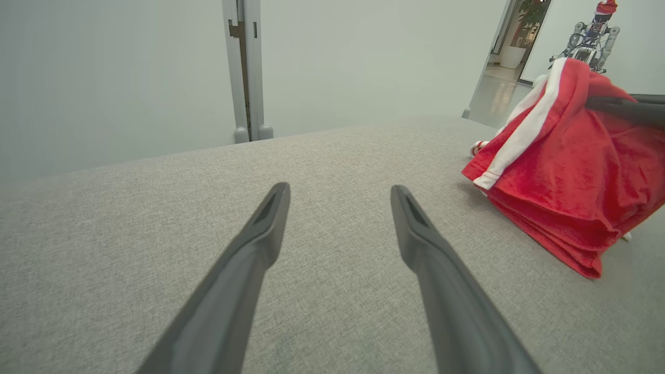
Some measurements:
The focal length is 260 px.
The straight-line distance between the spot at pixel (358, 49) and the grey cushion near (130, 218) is 760 mm.
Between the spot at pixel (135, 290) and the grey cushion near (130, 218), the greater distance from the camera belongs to the grey cushion near (130, 218).
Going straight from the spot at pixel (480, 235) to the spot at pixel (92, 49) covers 715 mm.
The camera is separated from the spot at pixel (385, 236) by 215 mm.
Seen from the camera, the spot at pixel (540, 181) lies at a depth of 242 mm.
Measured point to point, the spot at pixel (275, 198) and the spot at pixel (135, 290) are 133 mm apart.
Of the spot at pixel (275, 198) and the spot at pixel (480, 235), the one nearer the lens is the spot at pixel (275, 198).
